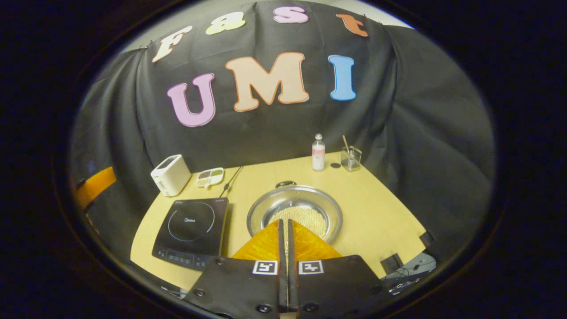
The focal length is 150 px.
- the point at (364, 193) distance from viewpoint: 49 cm
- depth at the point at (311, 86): 59 cm
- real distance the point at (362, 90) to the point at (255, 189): 82 cm
